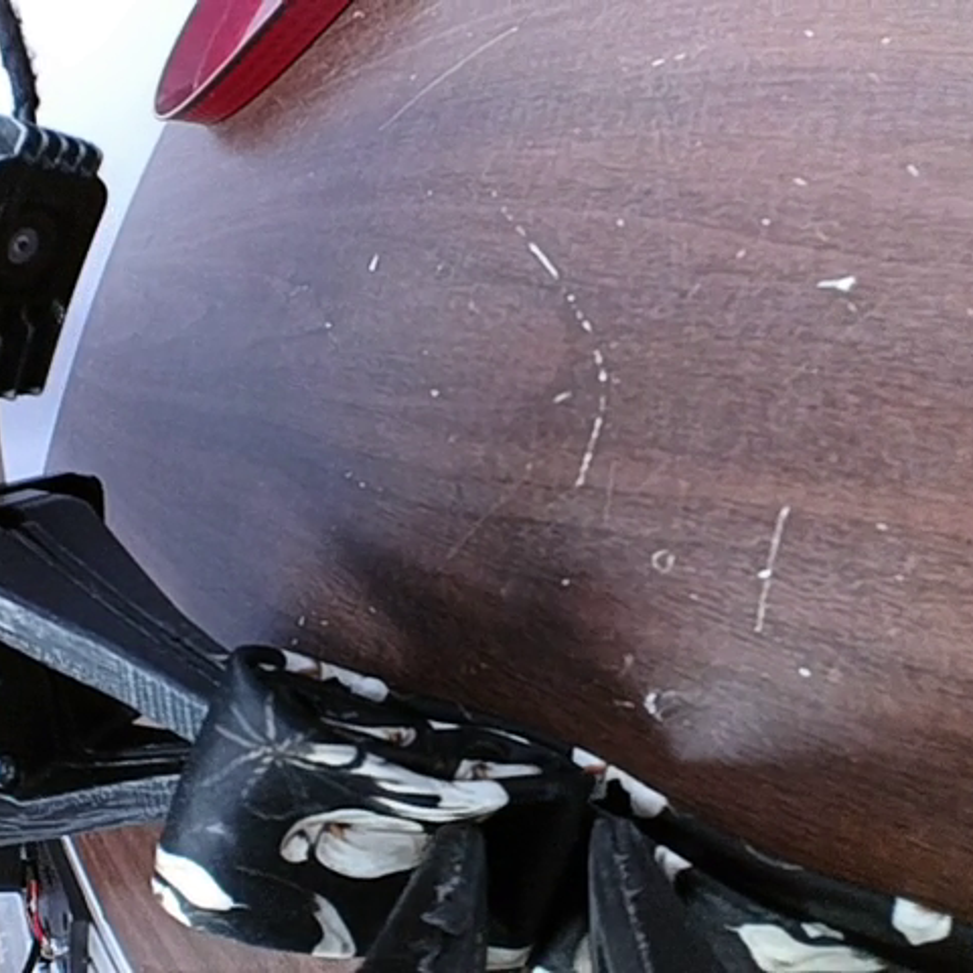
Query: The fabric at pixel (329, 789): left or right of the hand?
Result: left
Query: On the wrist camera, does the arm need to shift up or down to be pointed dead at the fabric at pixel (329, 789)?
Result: up
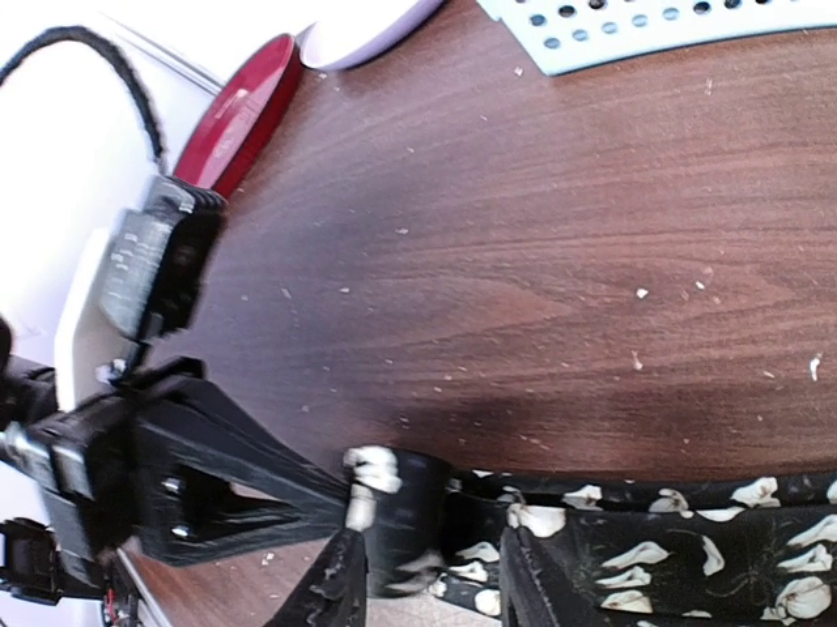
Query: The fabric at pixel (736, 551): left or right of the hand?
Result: right
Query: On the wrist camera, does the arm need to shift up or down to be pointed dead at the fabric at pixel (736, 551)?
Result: down
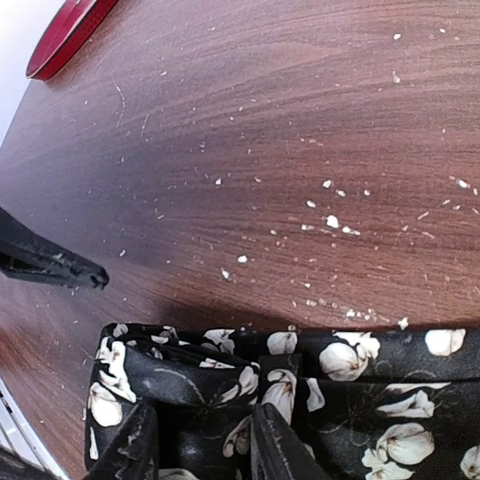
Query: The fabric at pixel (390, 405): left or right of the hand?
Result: right
